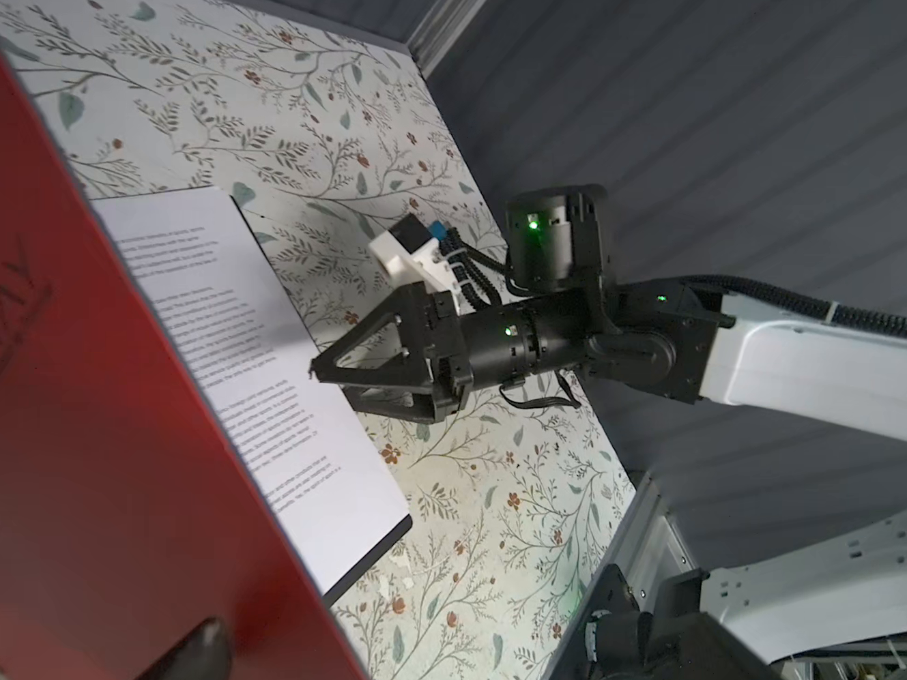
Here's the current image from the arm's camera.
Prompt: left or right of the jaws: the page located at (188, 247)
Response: Left.

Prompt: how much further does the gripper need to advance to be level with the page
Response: 30 cm.

